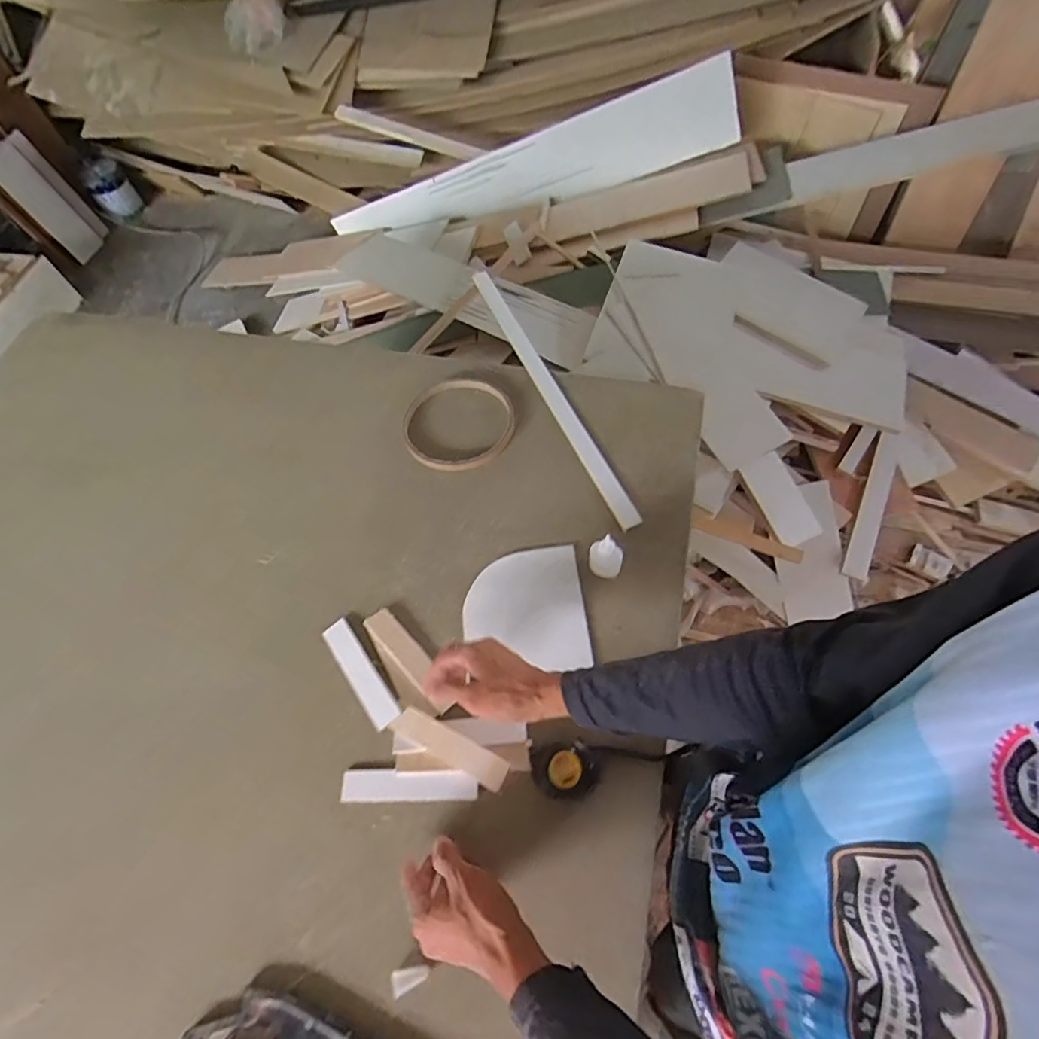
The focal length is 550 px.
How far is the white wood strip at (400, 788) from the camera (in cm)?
61.0
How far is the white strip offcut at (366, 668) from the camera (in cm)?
66.8
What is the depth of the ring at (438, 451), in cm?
82.9
